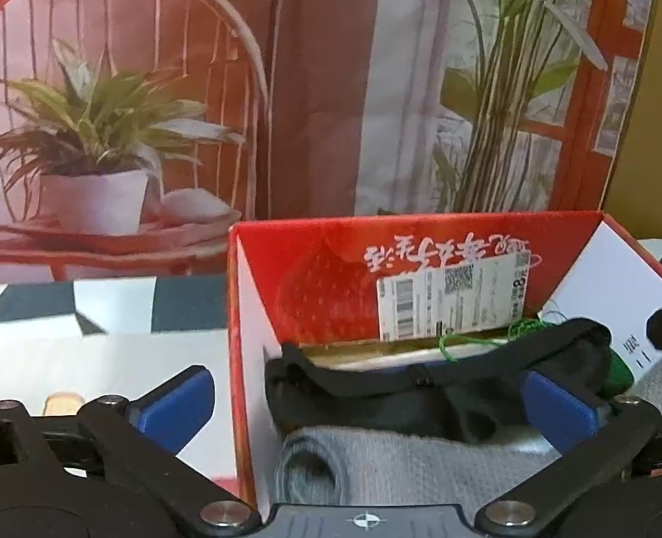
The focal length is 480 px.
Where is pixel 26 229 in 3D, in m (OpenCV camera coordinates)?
(-0.405, -0.049, 0.548)

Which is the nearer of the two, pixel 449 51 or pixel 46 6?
pixel 46 6

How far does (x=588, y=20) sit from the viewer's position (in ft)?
1.633

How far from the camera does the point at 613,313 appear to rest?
33.5 centimetres

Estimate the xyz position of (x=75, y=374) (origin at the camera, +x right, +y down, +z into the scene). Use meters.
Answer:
(-0.217, 0.090, 0.362)

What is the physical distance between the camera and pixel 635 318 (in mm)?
314

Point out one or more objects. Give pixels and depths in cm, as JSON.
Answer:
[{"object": "printed sheet", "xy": [21, 383], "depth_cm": 34.7}, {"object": "grey knitted cloth", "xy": [409, 467], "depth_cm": 19.6}]

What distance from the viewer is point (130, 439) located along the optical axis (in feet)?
0.263

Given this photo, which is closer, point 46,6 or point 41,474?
point 41,474

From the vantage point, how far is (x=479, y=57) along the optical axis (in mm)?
520

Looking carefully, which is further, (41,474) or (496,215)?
(496,215)

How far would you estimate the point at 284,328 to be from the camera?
0.371 meters

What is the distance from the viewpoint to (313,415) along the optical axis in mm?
261

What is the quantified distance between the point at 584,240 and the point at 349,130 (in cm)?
30.5

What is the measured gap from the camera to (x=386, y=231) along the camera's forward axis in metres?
0.337

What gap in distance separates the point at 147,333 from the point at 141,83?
27.1cm

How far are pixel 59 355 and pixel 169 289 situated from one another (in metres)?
0.134

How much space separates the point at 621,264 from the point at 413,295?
173mm
